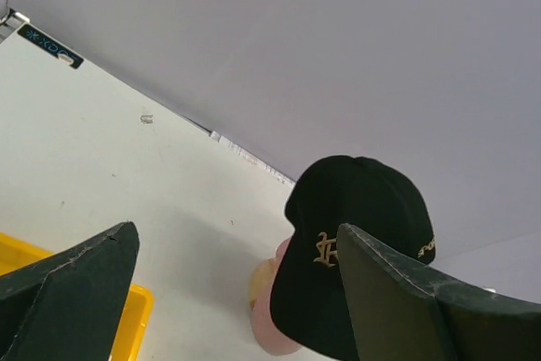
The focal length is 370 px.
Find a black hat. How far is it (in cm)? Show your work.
Pixel: (360, 192)
Opposite edges: (283, 332), (399, 173)
Size in the image = sqrt((399 - 283)**2 + (332 - 173)**2) = 197 px
True size ~ 22.7 cm
Depth = focal length * true size / size in the image = 370 * 22.7 / 197 = 42.6 cm
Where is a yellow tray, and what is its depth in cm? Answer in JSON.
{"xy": [6, 253], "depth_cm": 46.5}
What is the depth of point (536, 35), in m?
0.544
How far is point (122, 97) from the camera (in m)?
0.719
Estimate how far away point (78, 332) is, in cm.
10.0
